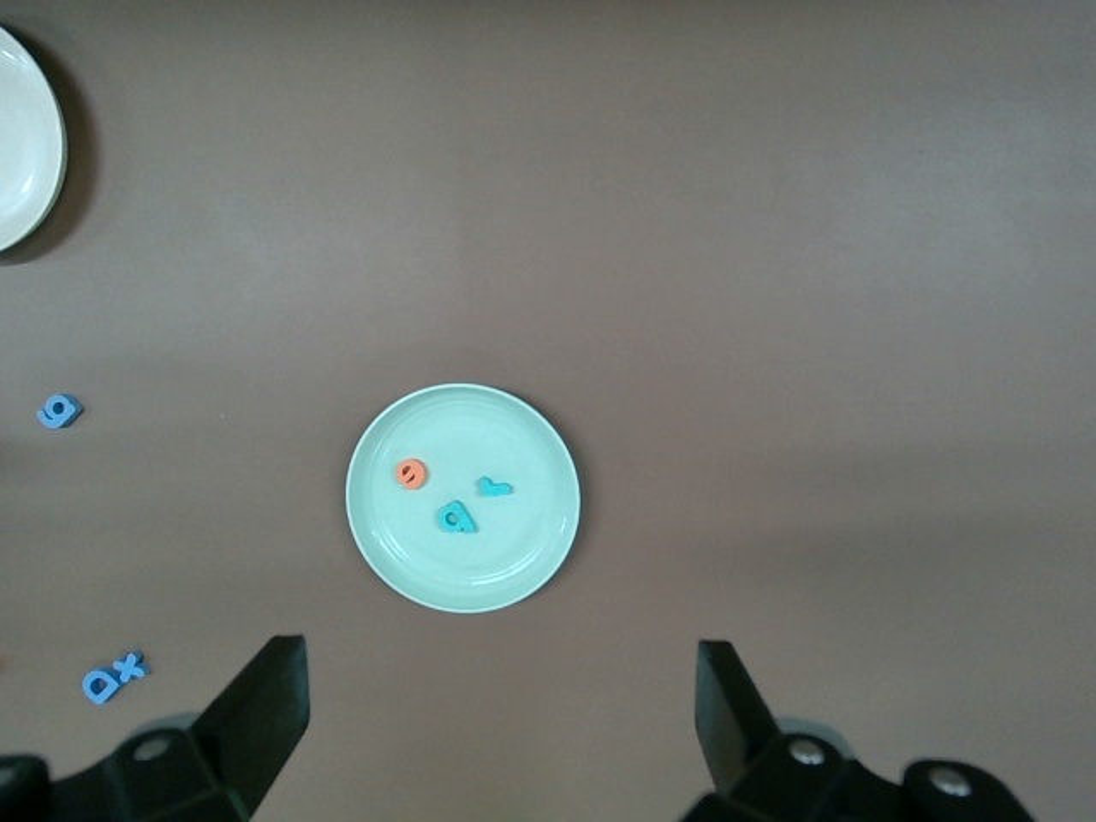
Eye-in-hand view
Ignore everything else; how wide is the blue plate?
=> My estimate is 0.198 meters.
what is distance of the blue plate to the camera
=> 0.583 meters from the camera.
